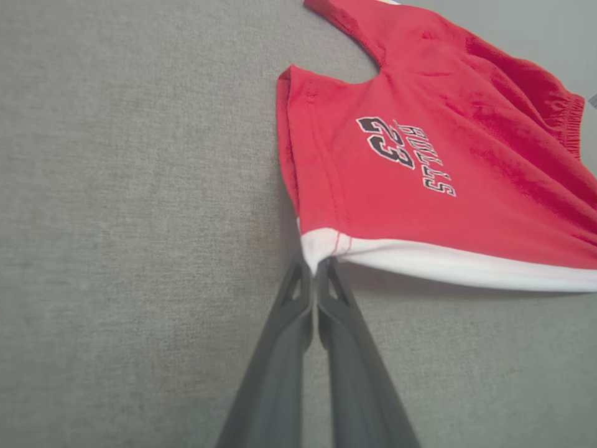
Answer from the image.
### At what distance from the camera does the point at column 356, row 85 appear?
Somewhere near 22.4 cm.

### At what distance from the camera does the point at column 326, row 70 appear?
Somewhere near 22.9 cm.

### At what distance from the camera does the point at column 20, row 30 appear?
Somewhere near 16.2 cm.

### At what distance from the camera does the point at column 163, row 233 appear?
Somewhere near 13.8 cm.

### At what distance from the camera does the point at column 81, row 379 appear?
Somewhere near 10.9 cm.

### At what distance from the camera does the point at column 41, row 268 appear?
Somewhere near 11.8 cm.

